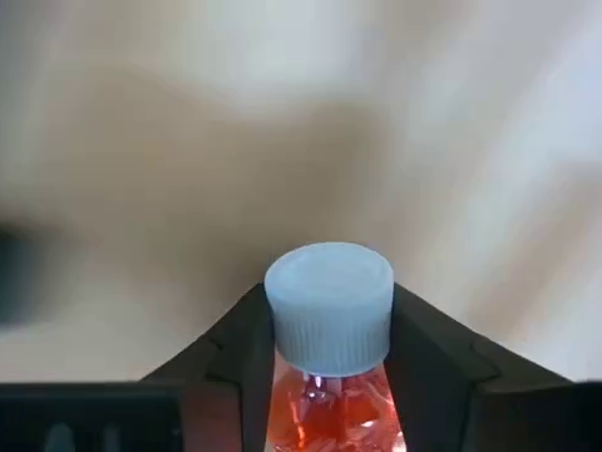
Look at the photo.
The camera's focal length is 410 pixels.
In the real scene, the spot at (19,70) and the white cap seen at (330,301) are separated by 8 cm, point to point.
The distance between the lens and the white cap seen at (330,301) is 8 cm.
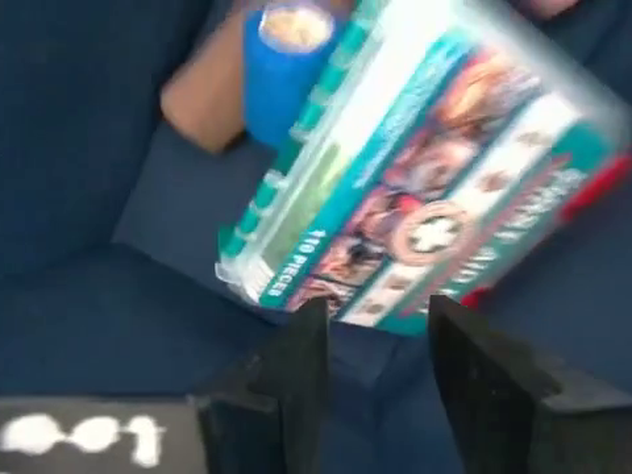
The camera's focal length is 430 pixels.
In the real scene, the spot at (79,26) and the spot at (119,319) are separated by 13 cm, point to point.
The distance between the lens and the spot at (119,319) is 22 cm.
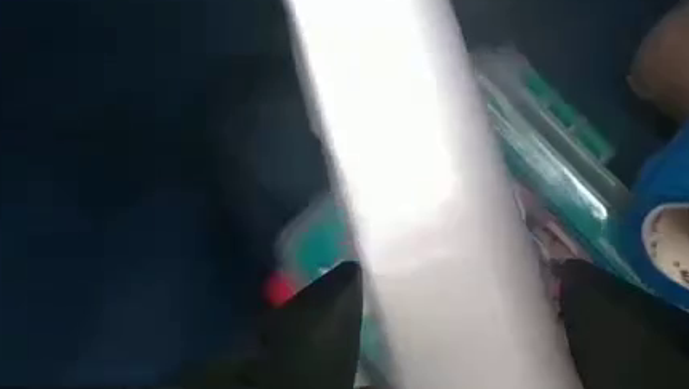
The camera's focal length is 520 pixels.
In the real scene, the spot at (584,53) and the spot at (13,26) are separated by 20 cm, point to point.
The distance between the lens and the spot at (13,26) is 16 cm.
